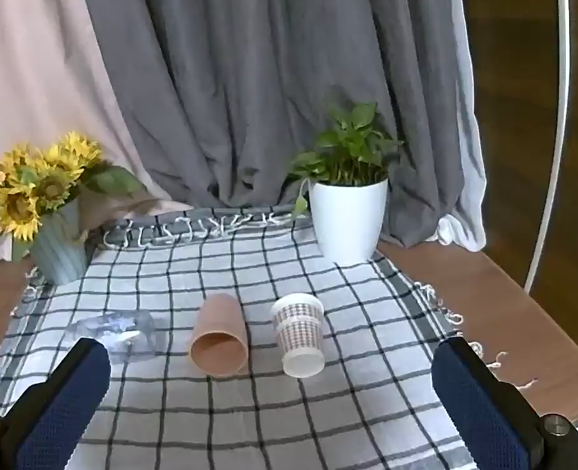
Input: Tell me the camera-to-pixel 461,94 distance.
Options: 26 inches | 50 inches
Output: 26 inches
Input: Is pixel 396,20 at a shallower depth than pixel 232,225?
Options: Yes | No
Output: Yes
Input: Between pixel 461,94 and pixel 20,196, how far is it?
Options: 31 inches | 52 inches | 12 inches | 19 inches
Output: 31 inches
